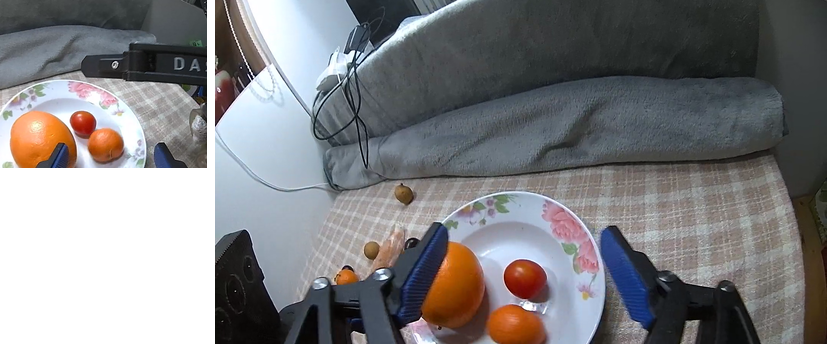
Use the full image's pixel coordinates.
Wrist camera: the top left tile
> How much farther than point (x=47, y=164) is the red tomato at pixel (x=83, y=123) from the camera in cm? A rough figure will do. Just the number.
10
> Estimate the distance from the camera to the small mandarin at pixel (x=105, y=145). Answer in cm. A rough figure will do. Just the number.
16
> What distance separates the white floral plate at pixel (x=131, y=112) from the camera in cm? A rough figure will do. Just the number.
22
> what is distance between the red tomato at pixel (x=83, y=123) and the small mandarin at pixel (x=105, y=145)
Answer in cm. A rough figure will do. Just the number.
4
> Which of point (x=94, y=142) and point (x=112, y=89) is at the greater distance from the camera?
point (x=112, y=89)
